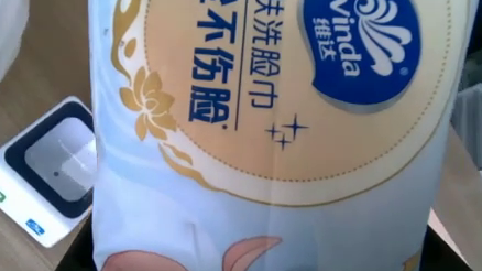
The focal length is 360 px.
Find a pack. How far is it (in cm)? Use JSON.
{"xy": [277, 165], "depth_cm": 6.3}
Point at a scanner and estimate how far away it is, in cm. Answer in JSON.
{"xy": [53, 175], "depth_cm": 31.8}
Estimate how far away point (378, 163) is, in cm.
6.5
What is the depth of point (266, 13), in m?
0.060
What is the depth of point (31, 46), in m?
0.408
